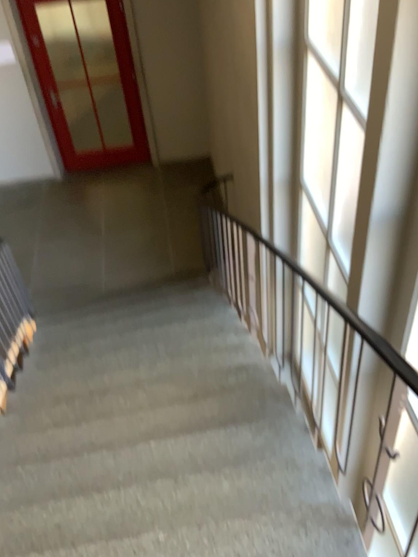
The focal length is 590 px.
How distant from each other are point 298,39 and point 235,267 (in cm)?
161

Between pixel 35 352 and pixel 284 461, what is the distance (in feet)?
8.16

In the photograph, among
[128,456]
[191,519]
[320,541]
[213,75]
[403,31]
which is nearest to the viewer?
[403,31]

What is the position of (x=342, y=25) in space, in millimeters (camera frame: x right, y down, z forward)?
(715, -1350, 3161)

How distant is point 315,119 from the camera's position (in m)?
3.46

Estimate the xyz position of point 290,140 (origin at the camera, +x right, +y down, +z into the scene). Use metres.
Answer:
(0.49, -0.83, 3.57)

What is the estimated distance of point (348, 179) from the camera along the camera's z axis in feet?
8.17

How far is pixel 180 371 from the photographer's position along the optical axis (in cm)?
369

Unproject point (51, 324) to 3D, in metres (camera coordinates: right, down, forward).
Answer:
(-1.32, 0.39, 4.96)

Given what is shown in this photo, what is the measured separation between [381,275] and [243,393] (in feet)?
4.04

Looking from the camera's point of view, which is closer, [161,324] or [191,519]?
[191,519]

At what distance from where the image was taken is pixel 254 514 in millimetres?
2247

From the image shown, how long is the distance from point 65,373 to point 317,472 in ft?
6.64

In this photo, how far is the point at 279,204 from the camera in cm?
390

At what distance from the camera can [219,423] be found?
298cm

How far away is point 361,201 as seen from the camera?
2.16 meters

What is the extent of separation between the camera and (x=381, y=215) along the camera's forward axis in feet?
7.01

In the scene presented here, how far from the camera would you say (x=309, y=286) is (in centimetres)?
236

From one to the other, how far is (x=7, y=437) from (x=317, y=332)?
1.75 m

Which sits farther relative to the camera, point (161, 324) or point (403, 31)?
point (161, 324)

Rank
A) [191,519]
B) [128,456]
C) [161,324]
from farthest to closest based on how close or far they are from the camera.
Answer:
[161,324]
[128,456]
[191,519]

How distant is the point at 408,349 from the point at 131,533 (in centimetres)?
134

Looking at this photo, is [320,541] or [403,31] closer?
[403,31]
